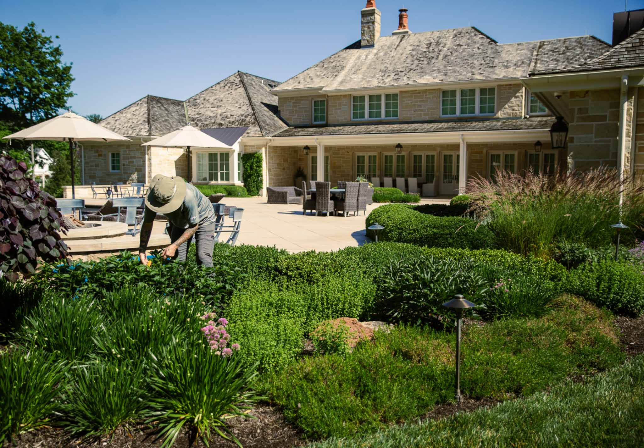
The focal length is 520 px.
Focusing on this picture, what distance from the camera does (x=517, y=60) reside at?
73.9 feet

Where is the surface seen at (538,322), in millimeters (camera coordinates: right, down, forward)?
(2127, 964, 5086)

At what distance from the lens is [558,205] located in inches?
296

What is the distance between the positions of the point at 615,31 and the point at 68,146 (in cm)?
3312

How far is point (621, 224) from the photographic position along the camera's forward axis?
699cm

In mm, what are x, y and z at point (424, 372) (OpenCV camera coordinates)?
(799, 1154, 4016)

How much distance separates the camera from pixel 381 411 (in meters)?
3.48

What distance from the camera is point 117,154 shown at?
27125 mm

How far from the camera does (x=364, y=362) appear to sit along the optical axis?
4.09m

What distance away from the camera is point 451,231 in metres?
8.68

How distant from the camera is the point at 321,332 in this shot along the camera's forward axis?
176 inches

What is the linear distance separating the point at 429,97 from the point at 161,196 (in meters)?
20.8

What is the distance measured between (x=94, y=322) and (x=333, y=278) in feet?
8.27

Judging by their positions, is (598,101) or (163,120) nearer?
(598,101)

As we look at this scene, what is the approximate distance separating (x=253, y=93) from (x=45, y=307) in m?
25.7

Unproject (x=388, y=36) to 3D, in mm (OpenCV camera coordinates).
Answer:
(3499, -9844, 27234)

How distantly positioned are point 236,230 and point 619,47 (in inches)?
330

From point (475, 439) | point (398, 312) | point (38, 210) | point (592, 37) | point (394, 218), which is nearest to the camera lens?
point (475, 439)

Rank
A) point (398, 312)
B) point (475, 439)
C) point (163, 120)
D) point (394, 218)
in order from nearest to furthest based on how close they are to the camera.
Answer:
1. point (475, 439)
2. point (398, 312)
3. point (394, 218)
4. point (163, 120)

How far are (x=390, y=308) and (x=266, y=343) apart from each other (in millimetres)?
1892

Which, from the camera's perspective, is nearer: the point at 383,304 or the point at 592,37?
the point at 383,304

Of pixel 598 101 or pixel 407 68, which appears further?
pixel 407 68

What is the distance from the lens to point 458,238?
8477 millimetres
